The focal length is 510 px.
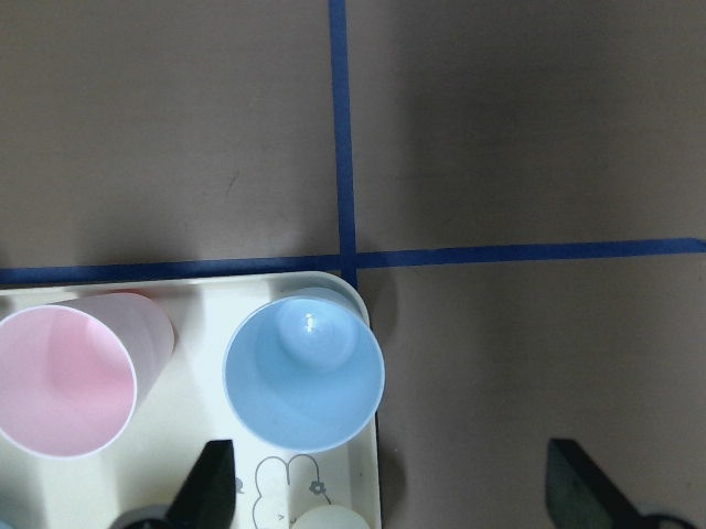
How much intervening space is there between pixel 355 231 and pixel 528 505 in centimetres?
21.7

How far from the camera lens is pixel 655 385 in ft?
1.09

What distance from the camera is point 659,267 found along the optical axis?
1.059 feet

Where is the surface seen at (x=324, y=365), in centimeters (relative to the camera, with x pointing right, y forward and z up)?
(-2.0, 32.4, -6.3)

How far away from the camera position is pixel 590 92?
308 millimetres

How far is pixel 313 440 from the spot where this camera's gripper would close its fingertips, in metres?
0.10

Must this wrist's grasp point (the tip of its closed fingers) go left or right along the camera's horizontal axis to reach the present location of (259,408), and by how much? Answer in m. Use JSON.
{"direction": "left", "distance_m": 0.062}

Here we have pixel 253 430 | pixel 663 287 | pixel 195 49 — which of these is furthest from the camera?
pixel 663 287

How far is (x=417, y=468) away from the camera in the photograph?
33.9cm

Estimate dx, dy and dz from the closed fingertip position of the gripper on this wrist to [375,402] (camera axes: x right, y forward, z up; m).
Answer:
(-0.003, 0.086, -0.008)

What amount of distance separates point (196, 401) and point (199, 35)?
0.23 meters

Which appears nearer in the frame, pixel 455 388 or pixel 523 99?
pixel 523 99

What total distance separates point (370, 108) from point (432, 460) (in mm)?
229

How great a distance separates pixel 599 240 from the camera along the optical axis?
0.32 m

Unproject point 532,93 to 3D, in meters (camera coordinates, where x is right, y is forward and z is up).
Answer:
(0.106, 0.308, 0.105)

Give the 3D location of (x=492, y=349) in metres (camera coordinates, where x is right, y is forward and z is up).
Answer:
(0.088, 0.329, -0.054)

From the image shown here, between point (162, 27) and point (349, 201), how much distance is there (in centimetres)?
15.0

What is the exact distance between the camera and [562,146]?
0.31m

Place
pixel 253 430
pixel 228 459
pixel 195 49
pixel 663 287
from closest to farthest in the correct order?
pixel 228 459, pixel 253 430, pixel 195 49, pixel 663 287

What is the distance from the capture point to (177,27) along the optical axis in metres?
0.30

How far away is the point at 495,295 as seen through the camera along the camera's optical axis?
0.32 m

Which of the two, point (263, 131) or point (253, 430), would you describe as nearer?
point (253, 430)

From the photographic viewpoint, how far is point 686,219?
0.32m

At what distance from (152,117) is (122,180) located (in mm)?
42

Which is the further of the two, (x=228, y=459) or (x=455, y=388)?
(x=455, y=388)

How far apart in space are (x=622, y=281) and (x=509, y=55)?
157mm

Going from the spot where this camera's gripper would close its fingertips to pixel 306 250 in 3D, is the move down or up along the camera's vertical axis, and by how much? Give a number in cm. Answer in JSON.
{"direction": "up", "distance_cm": 6.7}
